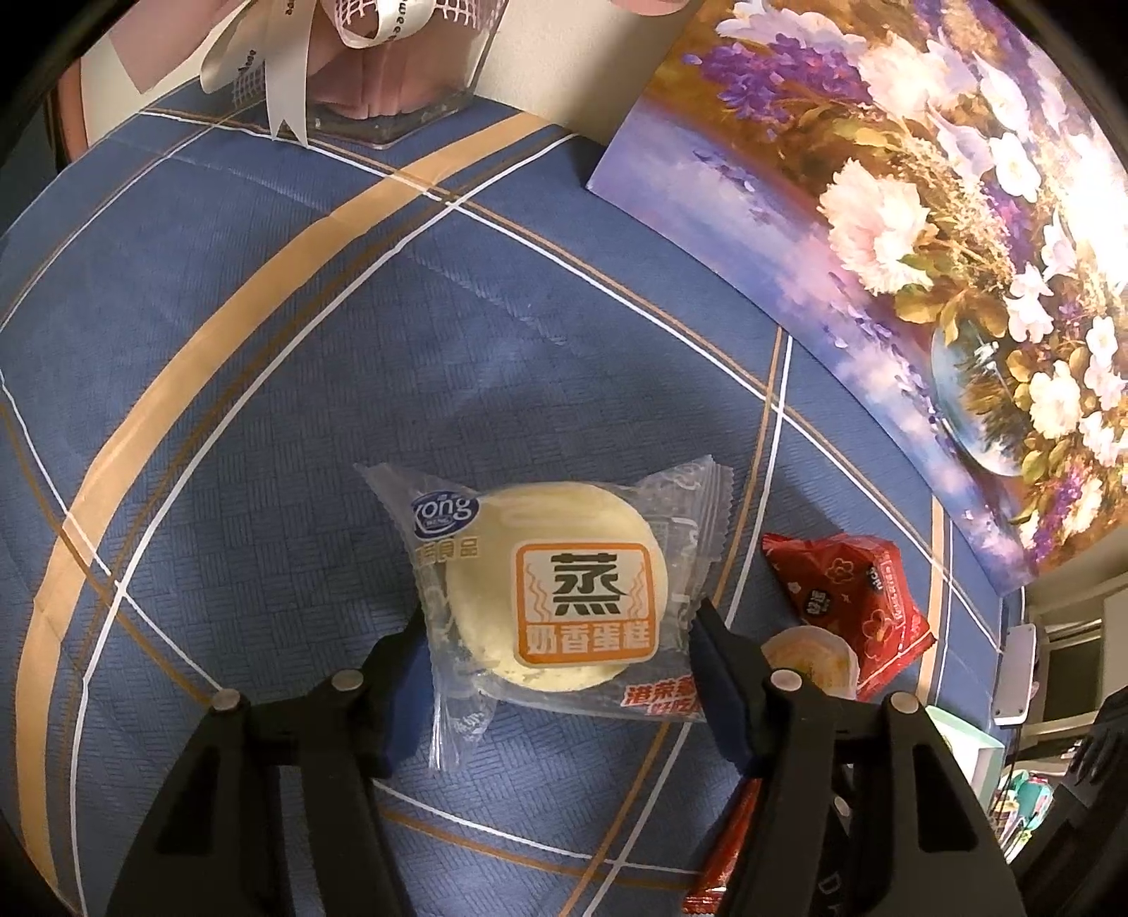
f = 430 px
From where the picture was taken, the orange label at pixel (x=585, y=597) is about 91 mm away.
The orange label at pixel (x=585, y=597) measures 31 mm across.
